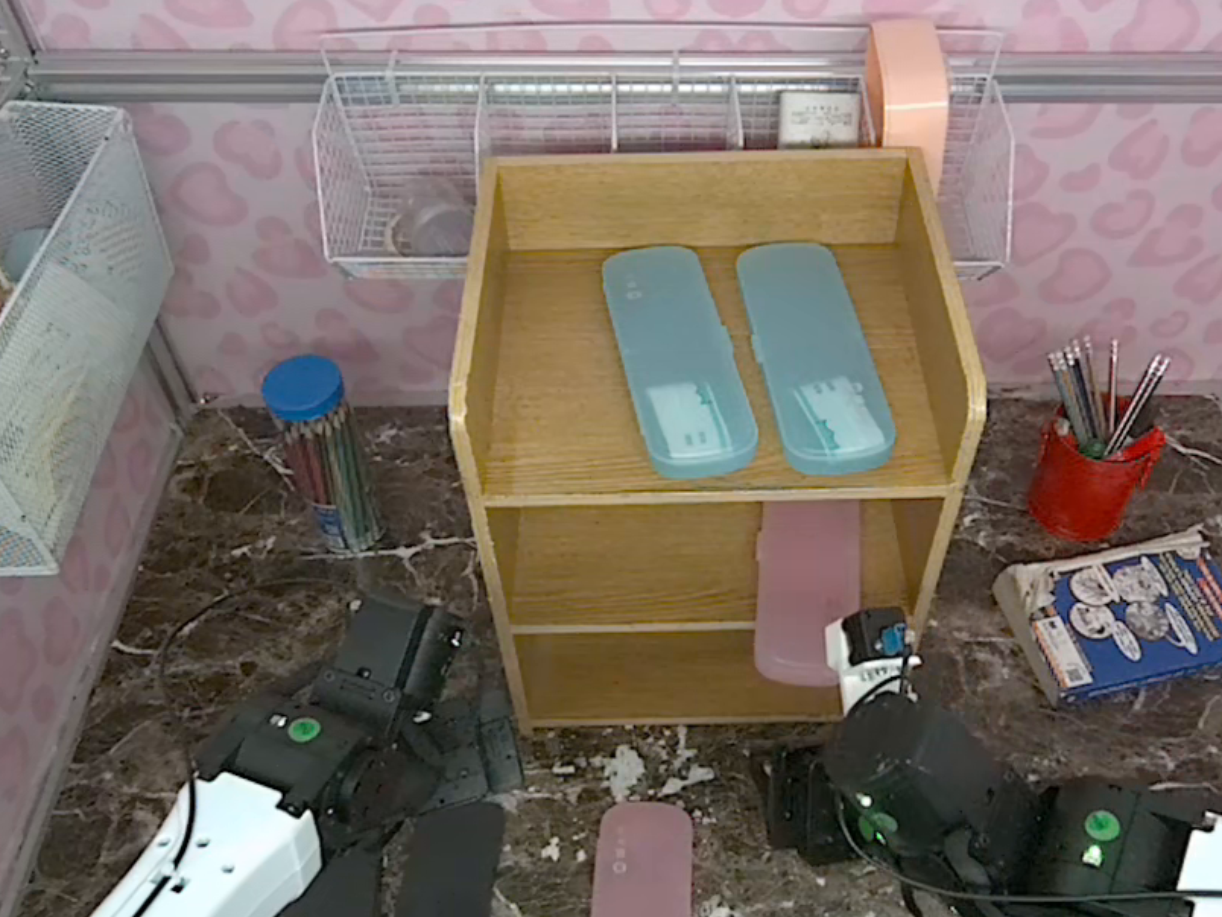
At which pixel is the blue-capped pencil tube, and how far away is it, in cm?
(306, 397), 96.6 cm
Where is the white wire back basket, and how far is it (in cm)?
(403, 125), 98.5 cm
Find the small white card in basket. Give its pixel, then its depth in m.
(804, 117), 0.936 m
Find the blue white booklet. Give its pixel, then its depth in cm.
(1098, 624), 101.9 cm
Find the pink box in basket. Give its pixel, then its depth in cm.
(911, 53), 84.7 cm
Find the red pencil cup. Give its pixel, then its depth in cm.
(1087, 466), 105.2 cm
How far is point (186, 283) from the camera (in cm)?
116.5
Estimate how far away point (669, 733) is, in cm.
98.3
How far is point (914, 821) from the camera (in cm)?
55.4
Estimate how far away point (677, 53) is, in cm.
96.4
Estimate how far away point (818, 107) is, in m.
0.94
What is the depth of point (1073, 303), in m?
1.19
